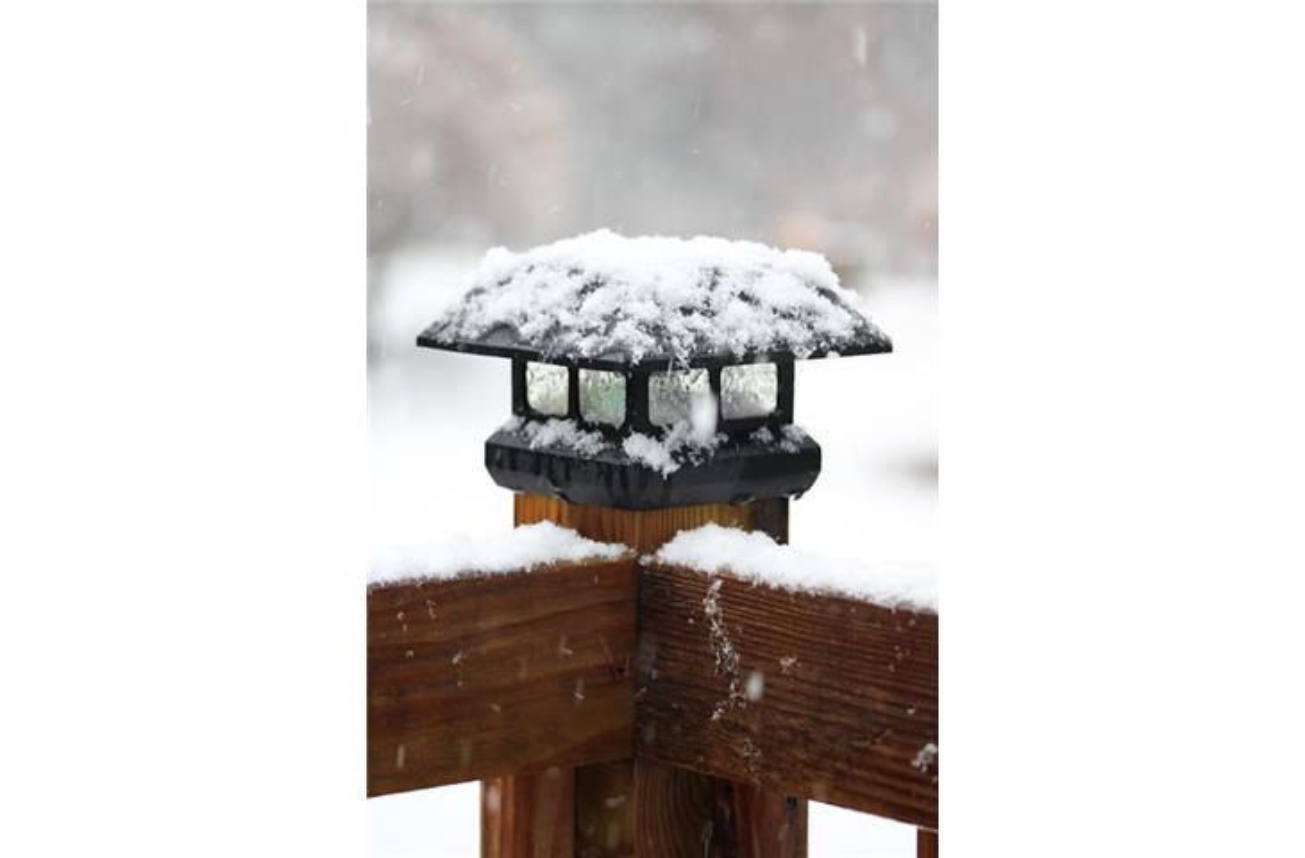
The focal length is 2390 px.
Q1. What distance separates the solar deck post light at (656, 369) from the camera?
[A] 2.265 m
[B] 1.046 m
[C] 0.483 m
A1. B

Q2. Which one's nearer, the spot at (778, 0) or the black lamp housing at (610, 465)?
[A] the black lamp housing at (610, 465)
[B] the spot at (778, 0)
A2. A

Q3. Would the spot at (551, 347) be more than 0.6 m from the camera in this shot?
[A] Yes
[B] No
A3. A

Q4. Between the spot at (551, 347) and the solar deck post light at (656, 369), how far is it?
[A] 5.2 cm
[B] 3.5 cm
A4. A

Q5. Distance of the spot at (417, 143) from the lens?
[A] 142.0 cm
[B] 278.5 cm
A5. A

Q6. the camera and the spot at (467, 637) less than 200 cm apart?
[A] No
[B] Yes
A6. B

